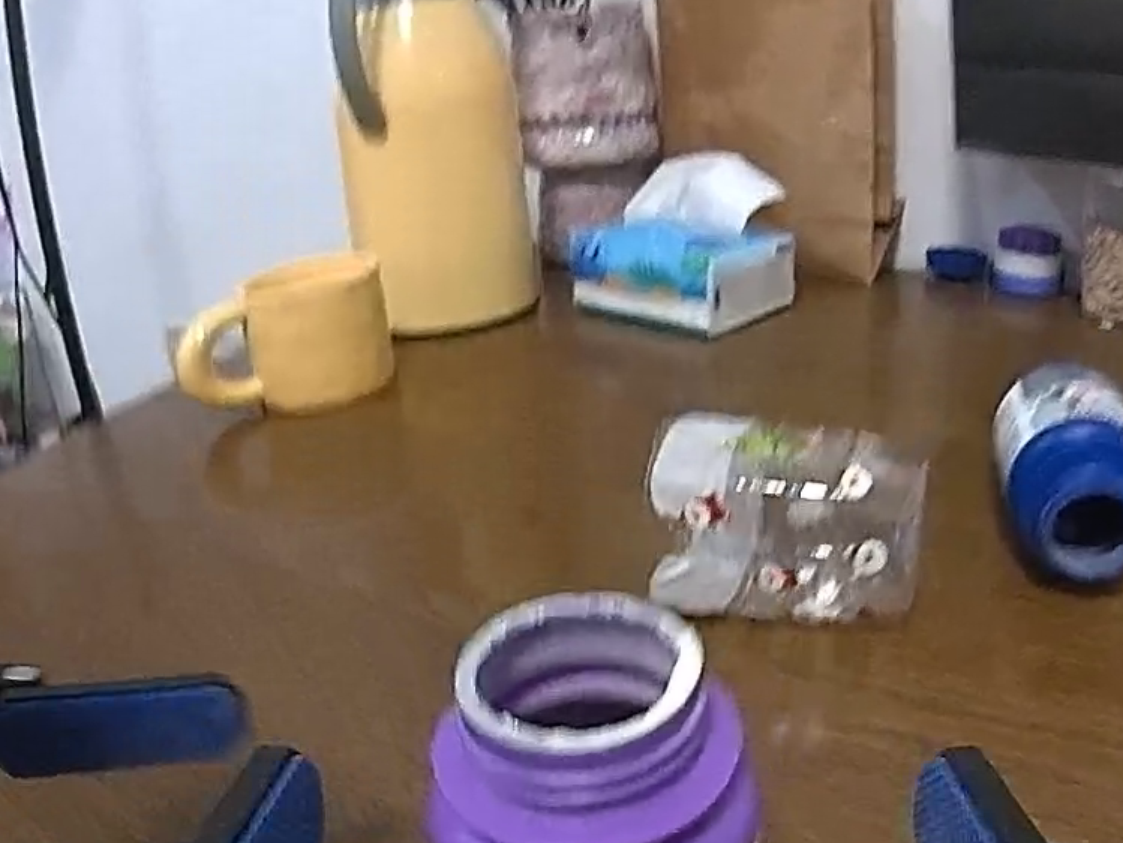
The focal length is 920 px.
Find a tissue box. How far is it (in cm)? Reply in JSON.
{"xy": [636, 270], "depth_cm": 61.9}
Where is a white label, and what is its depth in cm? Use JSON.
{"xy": [1062, 392], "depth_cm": 33.6}
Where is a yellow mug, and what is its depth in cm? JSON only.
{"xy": [312, 324], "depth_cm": 51.9}
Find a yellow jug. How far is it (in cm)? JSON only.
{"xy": [428, 93], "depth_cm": 57.6}
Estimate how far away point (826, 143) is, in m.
0.69
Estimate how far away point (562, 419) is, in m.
0.50
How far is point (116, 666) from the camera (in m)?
0.32
